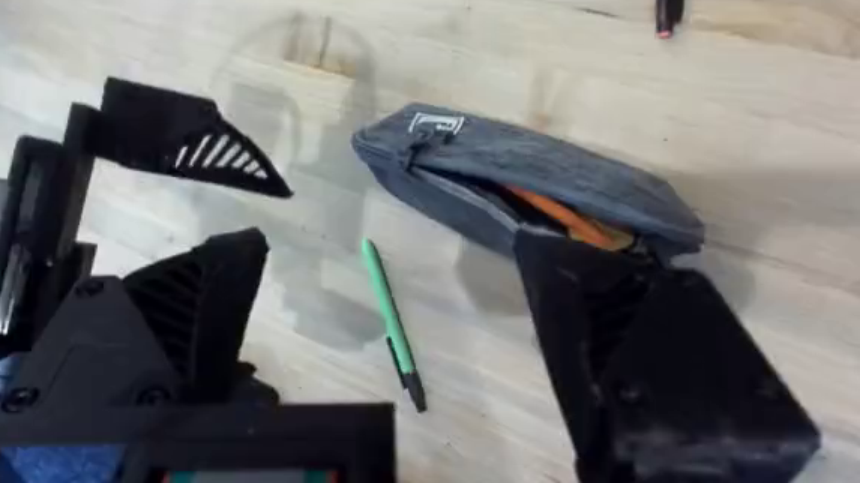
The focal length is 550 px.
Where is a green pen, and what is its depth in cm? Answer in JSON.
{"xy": [398, 342], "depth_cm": 44.6}
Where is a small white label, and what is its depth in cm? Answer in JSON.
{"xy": [448, 123], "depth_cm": 37.9}
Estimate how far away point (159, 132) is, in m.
0.27
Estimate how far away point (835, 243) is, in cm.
34.0
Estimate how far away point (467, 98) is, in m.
0.43
